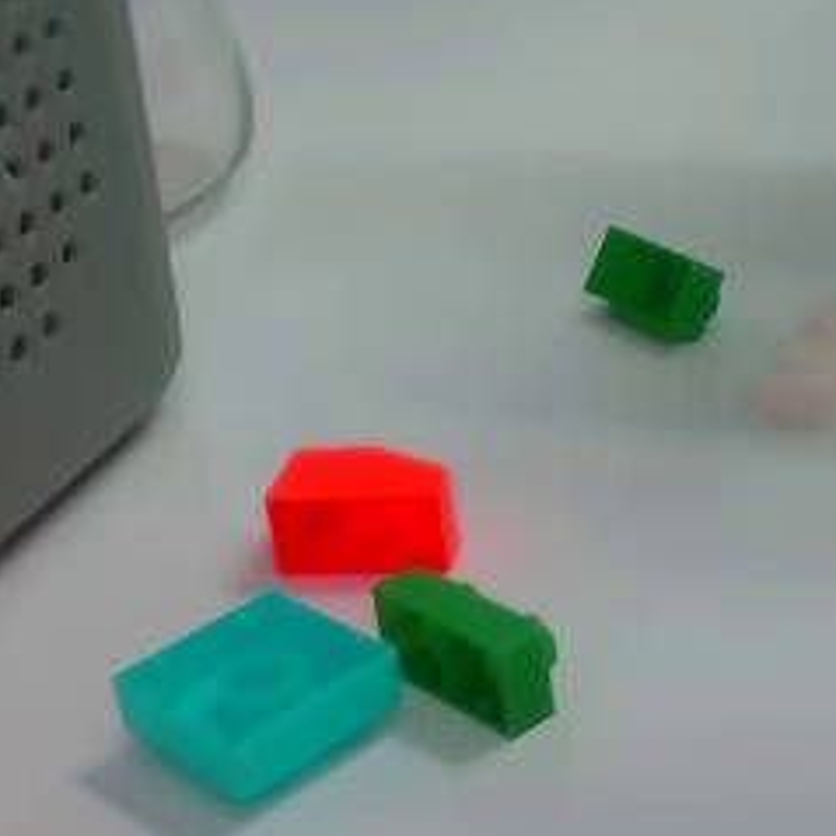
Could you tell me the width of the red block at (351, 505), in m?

It measures about 0.022 m.

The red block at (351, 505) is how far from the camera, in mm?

Estimated at 370 mm.

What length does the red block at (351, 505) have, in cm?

3.3 cm end to end.

